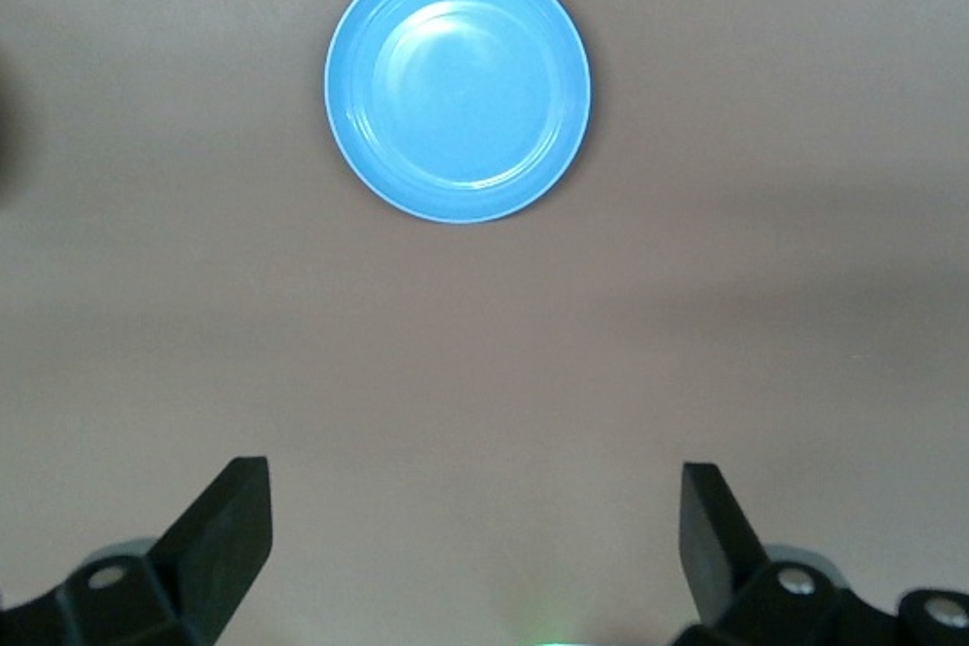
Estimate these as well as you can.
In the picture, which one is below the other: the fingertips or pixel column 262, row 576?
Pixel column 262, row 576

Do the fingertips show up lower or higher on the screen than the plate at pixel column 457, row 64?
Lower

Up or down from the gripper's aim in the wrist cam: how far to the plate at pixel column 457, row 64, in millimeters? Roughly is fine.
Up by 136 mm

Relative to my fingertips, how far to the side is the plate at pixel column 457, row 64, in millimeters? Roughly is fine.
Left by 39 mm

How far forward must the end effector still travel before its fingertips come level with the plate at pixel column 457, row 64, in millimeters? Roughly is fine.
~391 mm

